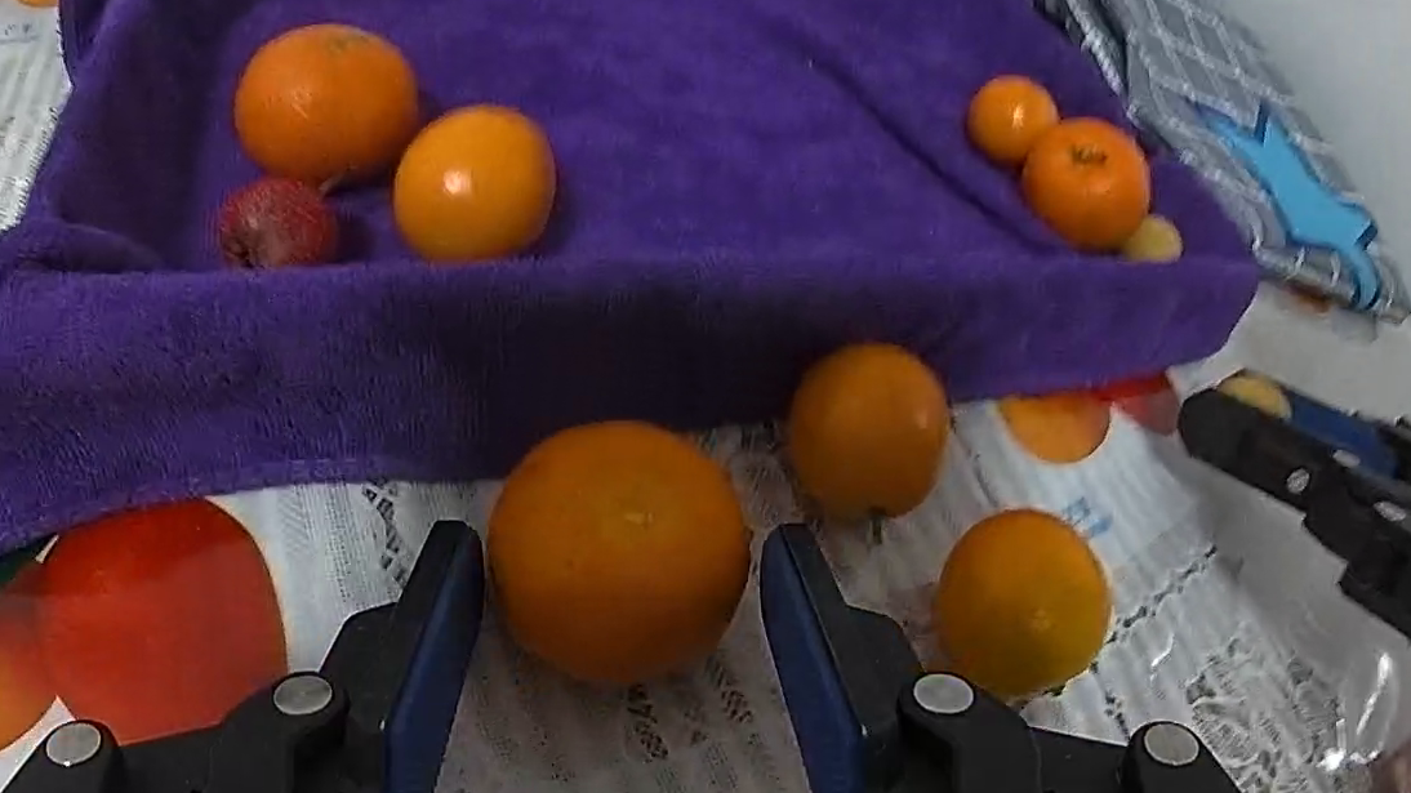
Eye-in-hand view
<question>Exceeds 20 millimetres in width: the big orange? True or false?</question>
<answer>true</answer>
